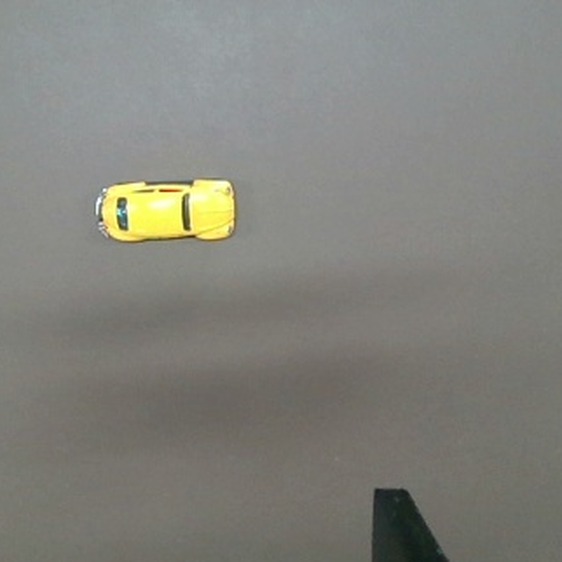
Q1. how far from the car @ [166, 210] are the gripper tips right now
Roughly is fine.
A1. Roughly 38cm.

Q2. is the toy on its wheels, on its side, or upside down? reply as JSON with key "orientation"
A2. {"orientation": "on its wheels"}

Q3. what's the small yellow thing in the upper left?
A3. It's a toy car with a rounded, Beetle-like shape.

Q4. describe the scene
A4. A yellow toy car sits on a plain grey-brown surface, towards the upper left of the view. Soft shadows cross the middle of the surface, and a dark pointed piece, probably part of the gripper, pokes in at the bottom edge. The rest of the surface looks clear.

